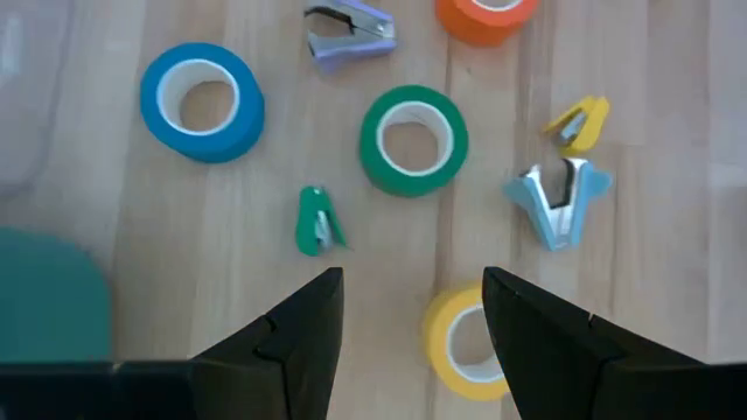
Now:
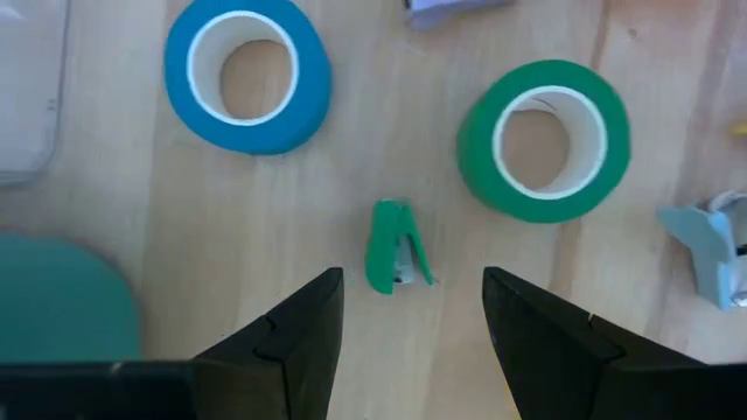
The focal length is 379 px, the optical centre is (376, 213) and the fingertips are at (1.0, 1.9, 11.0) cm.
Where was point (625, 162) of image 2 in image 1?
[466, 148]
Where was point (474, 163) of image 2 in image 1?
[368, 157]
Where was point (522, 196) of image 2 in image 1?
[402, 175]
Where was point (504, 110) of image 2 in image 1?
[383, 117]
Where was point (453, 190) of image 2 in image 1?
[359, 181]
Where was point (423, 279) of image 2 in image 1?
[340, 245]
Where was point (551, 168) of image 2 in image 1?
[426, 160]
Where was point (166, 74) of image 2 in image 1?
[141, 101]
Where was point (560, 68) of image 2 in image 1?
[417, 90]
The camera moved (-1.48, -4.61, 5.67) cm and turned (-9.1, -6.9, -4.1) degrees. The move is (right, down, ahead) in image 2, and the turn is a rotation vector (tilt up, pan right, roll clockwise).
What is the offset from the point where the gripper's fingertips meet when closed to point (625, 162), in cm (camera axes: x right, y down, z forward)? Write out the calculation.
Same point in image 1: (466, 148)
Lens distortion: small
Without the rotation = (466, 148) rotated by (9.1, 6.9, 4.1) degrees = (528, 89)
Disparity in x = 528 - 625 = -97 px
Pixels from centre = 528 - 376 = 152 px
Depth = (focal length * move right - pixels from centre * move ahead) / disparity = (379 * (-1.48) - 152 * 5.67) / (-97) = (-560.92 - 861.84) / (-97) = -1422.76 / (-97) = 14.7 cm
Right of the camera = (x - centre x) * depth / focal length = (625 - 376) * 14.7 / 379 = 9.7 cm
Down from the camera = (y - centre y) * depth / focal length = (162 - 213) * 14.7 / 379 = -2.0 cm
From the fingertips = (right, down, depth) - fingertips = (9.7, -2.0, 14.7) - (1.0, 1.9, 11.0) = (8.7, -3.9, 3.7) cm
Would closing now pinch that exact spot? no
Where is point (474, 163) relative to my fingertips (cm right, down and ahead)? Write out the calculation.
Same point in image 1: (368, 157)
Lens distortion: small
Without the rotation = (368, 157) rotated by (9.1, 6.9, 4.1) degrees = (421, 94)
Disparity in y = 94 - 163 = -69 px
Pixels from centre = 94 - 213 = -119 px
Depth = (focal length * move down - pixels from centre * move ahead) / disparity = (379 * (-4.61) - (-119) * 5.67) / (-69) = (-1747.19 - (-674.73)) / (-69) = -1072.46 / (-69) = 15.5 cm
Right of the camera = (x - centre x) * depth / focal length = (474 - 376) * 15.5 / 379 = 4.0 cm
Down from the camera = (y - centre y) * depth / focal length = (163 - 213) * 15.5 / 379 = -2.0 cm
From the fingertips = (right, down, depth) - fingertips = (4.0, -2.0, 15.5) - (1.0, 1.9, 11.0) = (3.0, -3.9, 4.5) cm
Would closing now pinch that exact spot? no
